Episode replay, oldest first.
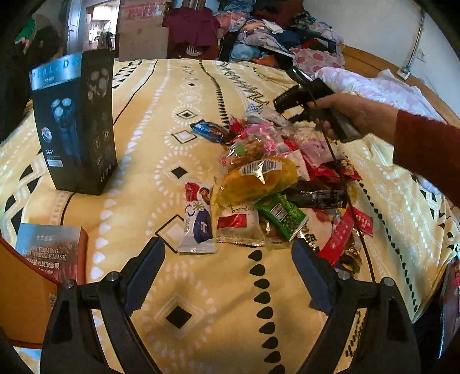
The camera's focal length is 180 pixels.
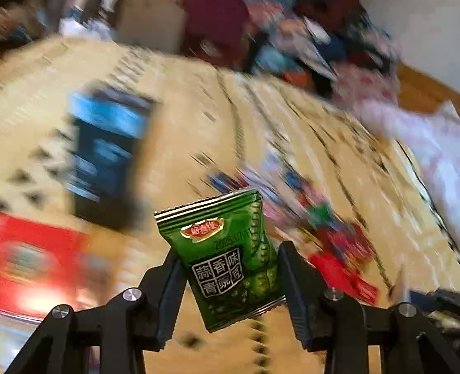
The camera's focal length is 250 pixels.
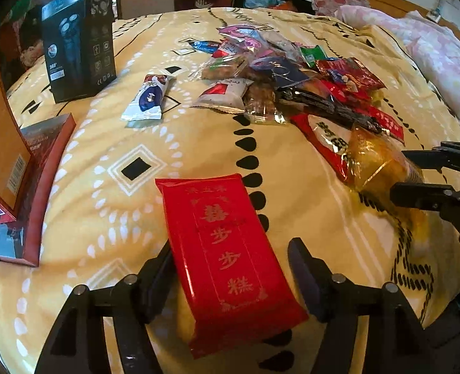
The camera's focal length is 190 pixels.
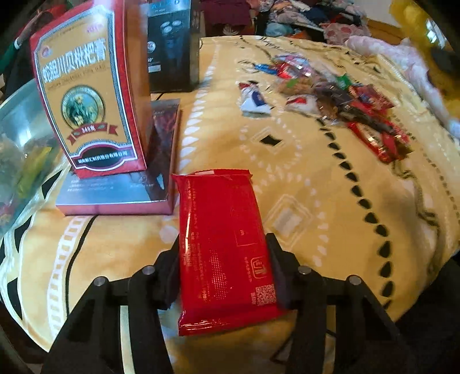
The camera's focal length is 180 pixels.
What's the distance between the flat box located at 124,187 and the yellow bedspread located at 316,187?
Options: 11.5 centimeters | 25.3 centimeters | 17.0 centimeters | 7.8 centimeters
17.0 centimeters

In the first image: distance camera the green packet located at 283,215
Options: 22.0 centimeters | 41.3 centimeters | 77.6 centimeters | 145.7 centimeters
22.0 centimeters

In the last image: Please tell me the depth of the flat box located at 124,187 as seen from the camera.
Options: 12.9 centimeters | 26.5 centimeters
12.9 centimeters

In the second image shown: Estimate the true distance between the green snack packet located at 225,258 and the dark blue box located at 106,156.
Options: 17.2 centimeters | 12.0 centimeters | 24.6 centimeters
24.6 centimeters

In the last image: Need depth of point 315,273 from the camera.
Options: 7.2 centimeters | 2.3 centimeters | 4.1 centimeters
7.2 centimeters

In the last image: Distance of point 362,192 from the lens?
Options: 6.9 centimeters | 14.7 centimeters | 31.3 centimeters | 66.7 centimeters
14.7 centimeters

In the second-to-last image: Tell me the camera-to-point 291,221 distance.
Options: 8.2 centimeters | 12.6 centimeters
12.6 centimeters

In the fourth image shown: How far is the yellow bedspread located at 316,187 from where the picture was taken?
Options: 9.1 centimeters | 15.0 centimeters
15.0 centimeters

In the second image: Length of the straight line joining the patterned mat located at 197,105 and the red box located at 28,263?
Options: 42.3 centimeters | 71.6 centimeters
71.6 centimeters

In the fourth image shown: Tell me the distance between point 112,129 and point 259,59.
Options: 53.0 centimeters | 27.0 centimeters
53.0 centimeters

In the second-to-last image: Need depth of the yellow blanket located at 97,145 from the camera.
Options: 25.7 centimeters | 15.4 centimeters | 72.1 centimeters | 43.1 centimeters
15.4 centimeters

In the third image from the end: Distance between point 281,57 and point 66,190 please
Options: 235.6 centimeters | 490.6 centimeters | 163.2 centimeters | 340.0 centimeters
163.2 centimeters

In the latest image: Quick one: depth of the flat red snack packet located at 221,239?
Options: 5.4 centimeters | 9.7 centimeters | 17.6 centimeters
9.7 centimeters

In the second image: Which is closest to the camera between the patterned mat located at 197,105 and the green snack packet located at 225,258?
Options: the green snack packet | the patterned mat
the green snack packet

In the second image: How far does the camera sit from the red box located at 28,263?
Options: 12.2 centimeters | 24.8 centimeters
12.2 centimeters

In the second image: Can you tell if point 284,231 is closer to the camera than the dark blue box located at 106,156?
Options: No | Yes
No

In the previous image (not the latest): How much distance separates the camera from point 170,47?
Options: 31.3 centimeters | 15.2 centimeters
31.3 centimeters

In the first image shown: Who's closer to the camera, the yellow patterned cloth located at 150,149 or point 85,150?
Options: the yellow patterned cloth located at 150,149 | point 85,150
point 85,150

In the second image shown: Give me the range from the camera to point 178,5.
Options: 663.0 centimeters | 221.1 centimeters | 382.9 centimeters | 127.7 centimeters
127.7 centimeters

